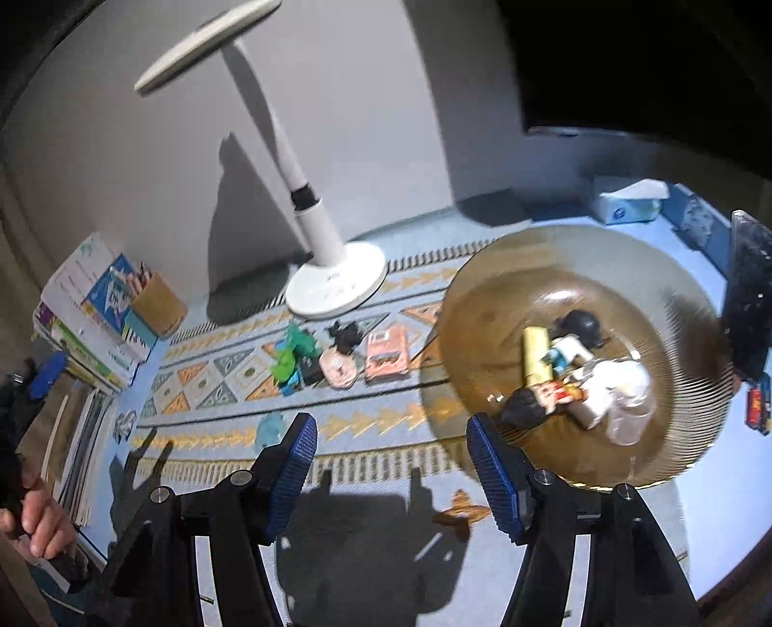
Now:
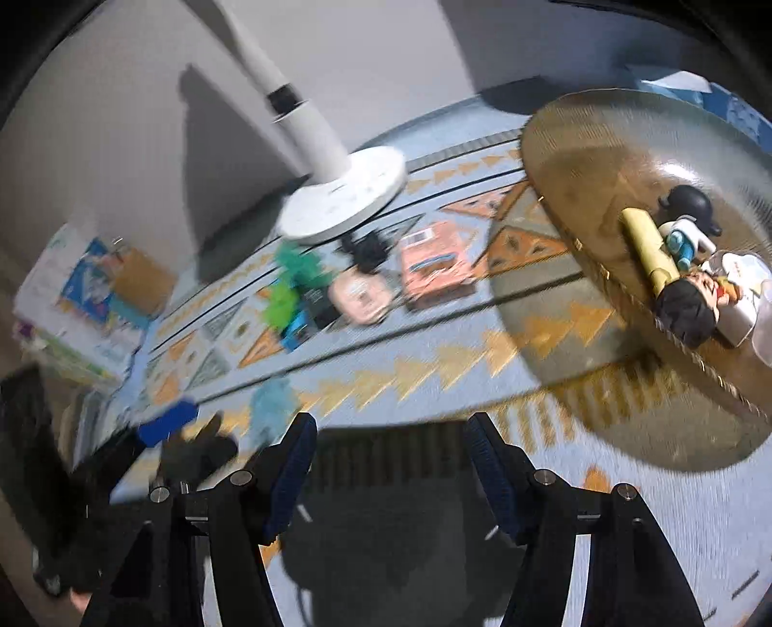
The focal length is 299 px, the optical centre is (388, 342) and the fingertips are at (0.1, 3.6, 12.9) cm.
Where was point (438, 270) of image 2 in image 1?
[387, 362]
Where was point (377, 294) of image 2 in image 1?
[348, 370]
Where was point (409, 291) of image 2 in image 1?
[368, 373]
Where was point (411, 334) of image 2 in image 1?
[365, 399]
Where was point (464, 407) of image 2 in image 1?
[389, 446]
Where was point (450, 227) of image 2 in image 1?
[400, 332]
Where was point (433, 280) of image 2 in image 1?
[383, 368]
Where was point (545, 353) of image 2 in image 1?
[442, 421]
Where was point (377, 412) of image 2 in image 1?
[338, 444]
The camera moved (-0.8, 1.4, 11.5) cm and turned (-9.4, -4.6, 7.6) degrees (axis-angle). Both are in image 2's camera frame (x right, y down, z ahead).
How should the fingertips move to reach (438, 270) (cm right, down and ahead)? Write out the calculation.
In image 1: (387, 362)
Lens distortion: too large to triangulate
Depth by eye ≈ 17.2 cm
Right of the camera ≈ 3.0 cm
Down from the camera ≈ -4.3 cm
From the fingertips = (right, down, depth) − fingertips = (3.0, -4.3, 17.2) − (0.1, 3.6, 12.9) = (2.9, -7.9, 4.3) cm
Between the fingers? no
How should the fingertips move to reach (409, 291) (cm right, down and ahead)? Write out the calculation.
In image 1: (368, 373)
Lens distortion: small
Corrected for the turn = (368, 373) rotated by (9.4, 4.6, -7.6) degrees = (393, 325)
Disparity in y = 325 − 291 = 34 px
Pixels from centre = 325 − 342 = -17 px
Depth = (focal length × move down − pixels from centre × move ahead) / disparity = (299 × 1.4 − (-17) × 11.5) / 34 = (418.6 − (-195.5)) / 34 = 614.1 / 34 = 18.1 cm
Right of the camera = (x − centre x) × depth / focal length = (409 − 388) × 18.1 / 299 = 1.3 cm
Down from the camera = (y − centre y) × depth / focal length = (291 − 342) × 18.1 / 299 = -3.1 cm
From the fingertips = (right, down, depth) − fingertips = (1.3, -3.1, 18.1) − (0.1, 3.6, 12.9) = (1.2, -6.7, 5.2) cm
Between the fingers? no
